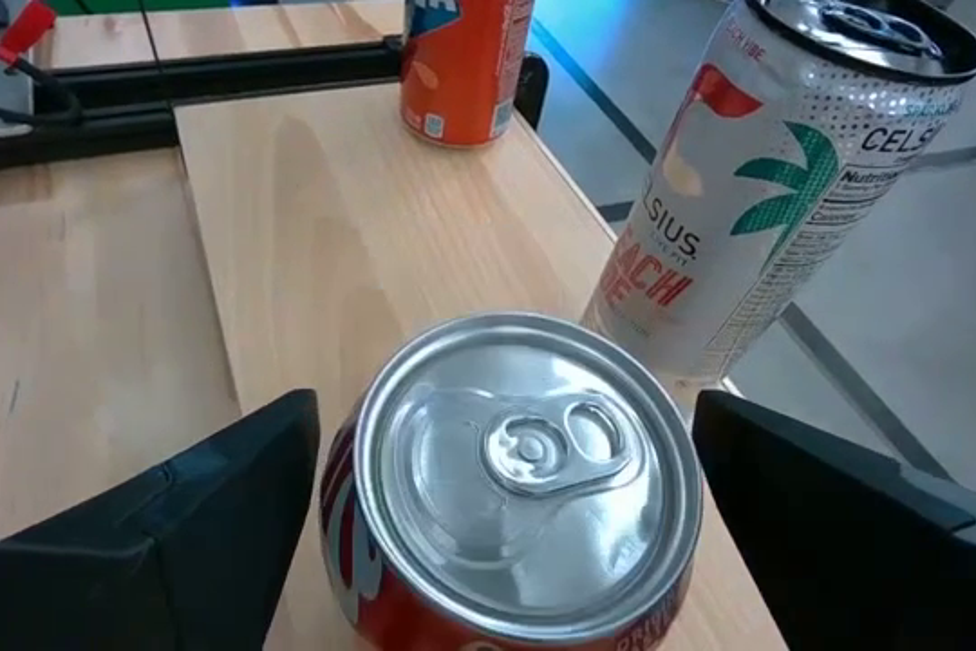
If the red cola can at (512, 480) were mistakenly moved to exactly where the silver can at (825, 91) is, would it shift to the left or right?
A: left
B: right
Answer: B: right
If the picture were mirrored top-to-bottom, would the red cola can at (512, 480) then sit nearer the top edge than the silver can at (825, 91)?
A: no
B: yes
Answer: B: yes
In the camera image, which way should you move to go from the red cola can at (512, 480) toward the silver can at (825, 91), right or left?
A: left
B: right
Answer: B: right
